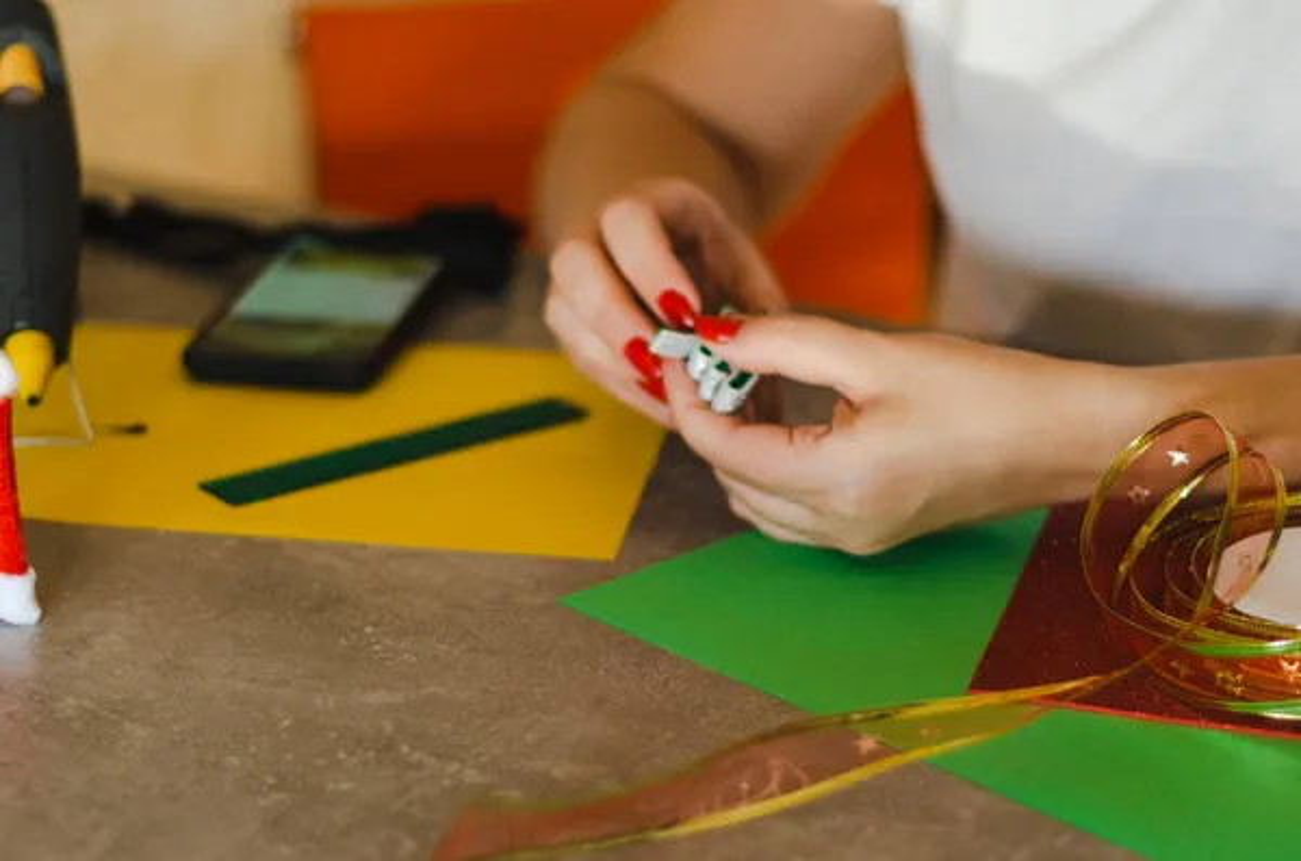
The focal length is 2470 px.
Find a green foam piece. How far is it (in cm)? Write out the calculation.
Location: (391, 452)
Endpoints: (200, 486), (582, 408)
Size in pixels = √((582 - 200)² + (486 - 408)²) = 390 px
True size ≈ 15.2 cm
Depth = focal length · true size / size in pixels = 2470 · 15.2 / 390 = 96.3 cm
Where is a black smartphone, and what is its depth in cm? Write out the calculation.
Location: (317, 319)
Endpoints: (185, 363), (439, 280)
Size in pixels = √((439 - 185)² + (363 - 280)²) = 267 px
True size ≈ 11.4 cm
Depth = focal length · true size / size in pixels = 2470 · 11.4 / 267 = 105.5 cm
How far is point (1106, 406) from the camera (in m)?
0.855
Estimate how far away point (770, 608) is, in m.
0.854
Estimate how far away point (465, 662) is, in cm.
82.5
